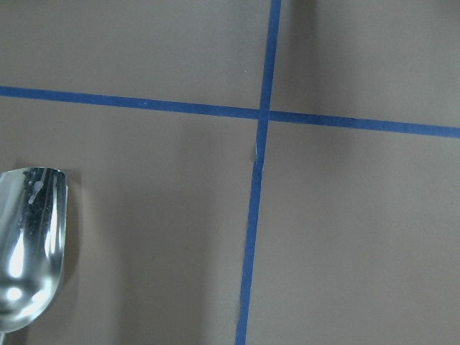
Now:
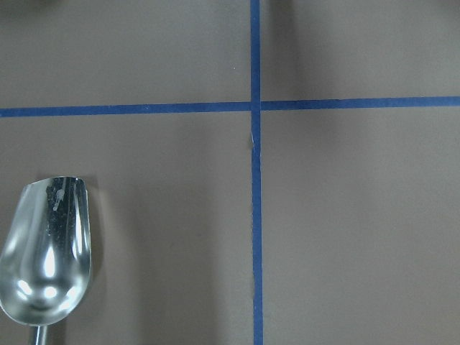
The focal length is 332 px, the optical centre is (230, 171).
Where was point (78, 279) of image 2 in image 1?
[48, 282]
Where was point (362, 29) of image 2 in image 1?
[388, 46]
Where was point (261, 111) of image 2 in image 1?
[269, 121]
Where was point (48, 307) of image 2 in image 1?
[9, 311]
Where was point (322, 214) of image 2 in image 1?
[322, 241]
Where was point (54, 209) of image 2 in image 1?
[30, 202]
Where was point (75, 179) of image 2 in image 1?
[57, 171]
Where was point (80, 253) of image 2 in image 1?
[52, 253]
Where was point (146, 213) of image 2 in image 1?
[130, 218]
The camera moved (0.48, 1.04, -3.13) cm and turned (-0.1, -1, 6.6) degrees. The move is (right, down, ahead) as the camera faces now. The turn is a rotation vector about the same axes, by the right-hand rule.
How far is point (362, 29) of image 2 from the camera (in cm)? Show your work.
In image 1: (388, 46)
Lens distortion: small
Corrected for the turn = (388, 46) rotated by (0.1, 1, -6.6) degrees = (380, 26)
Disparity in x = 380 − 362 = 18 px
Pixels from centre = 380 − 230 = 150 px
Depth = (focal length × move right − pixels from centre × move ahead) ÷ disparity = (332 × 0.48 − 150 × (-3.13)) ÷ 18 = (159.36 − (-469.5)) ÷ 18 = 628.86 ÷ 18 = 34.9 cm
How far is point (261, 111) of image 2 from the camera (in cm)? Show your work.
In image 1: (269, 121)
Lens distortion: small
Corrected for the turn = (269, 121) rotated by (0.1, 1, -6.6) degrees = (269, 116)
Disparity in x = 269 − 261 = 8 px, too small to triangulate
Depth by eye ≈ 35.9 cm
